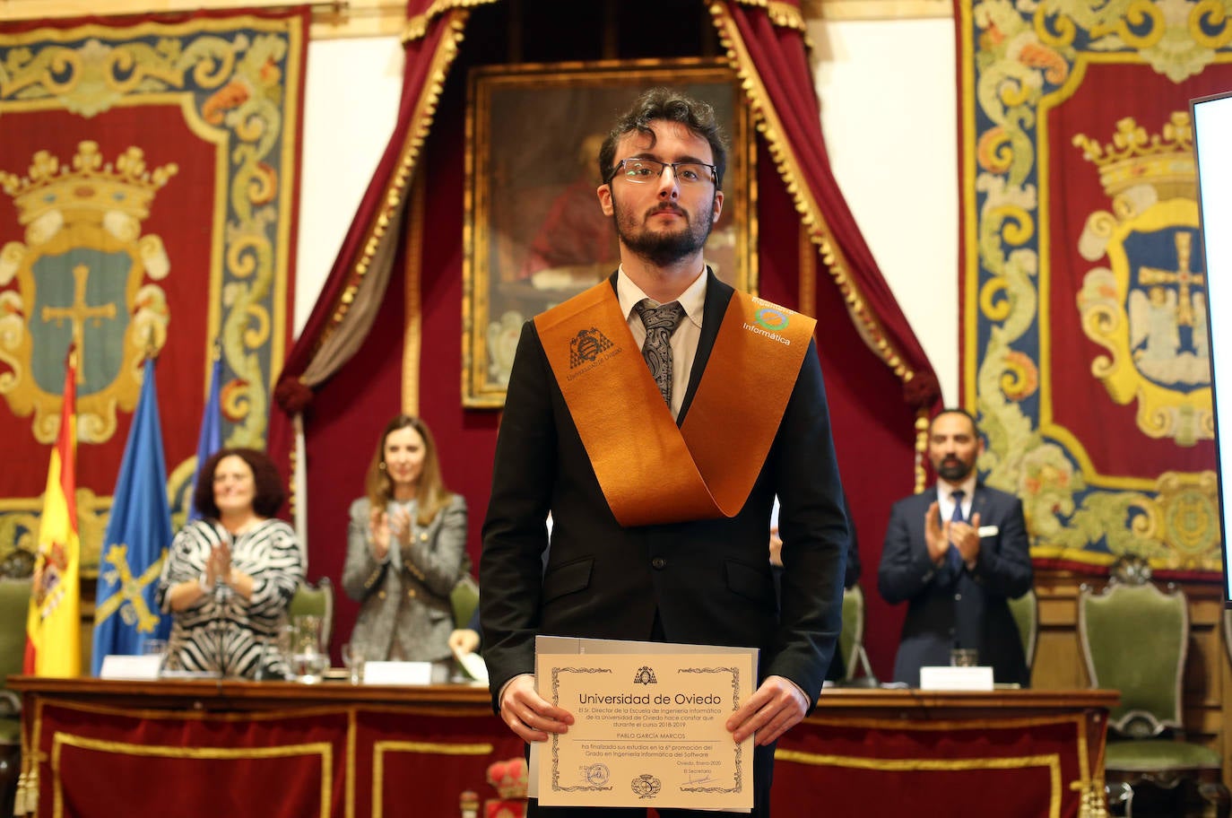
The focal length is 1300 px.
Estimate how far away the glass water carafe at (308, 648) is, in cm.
416.8
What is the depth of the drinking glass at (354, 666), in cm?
409.4
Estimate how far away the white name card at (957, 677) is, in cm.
377.5
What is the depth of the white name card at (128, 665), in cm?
412.9
